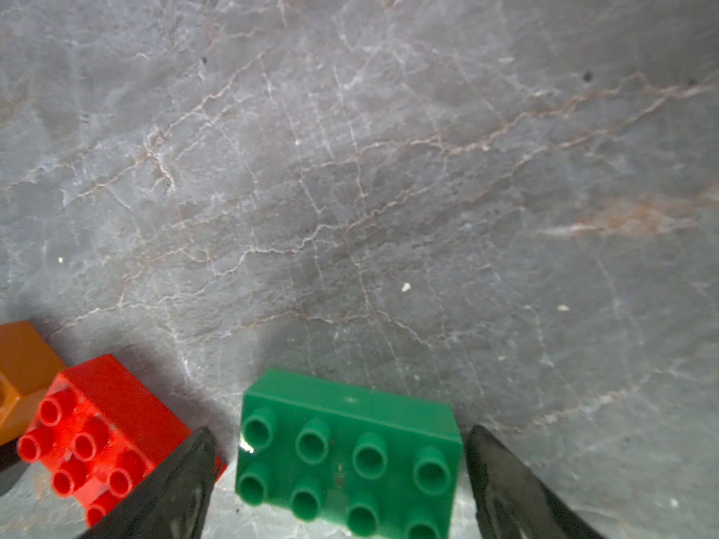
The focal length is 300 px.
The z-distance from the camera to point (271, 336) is 10.7 cm.
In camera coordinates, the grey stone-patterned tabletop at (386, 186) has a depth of 9.9 cm.
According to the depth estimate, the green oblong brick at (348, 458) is 8.3 cm from the camera.
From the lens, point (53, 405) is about 9.7 cm away.
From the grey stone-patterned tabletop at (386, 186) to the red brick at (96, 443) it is 12.3 cm.
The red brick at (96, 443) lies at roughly 9.3 cm from the camera.
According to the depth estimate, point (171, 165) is 10.7 cm from the camera.
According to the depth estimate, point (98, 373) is 10.6 cm from the camera.
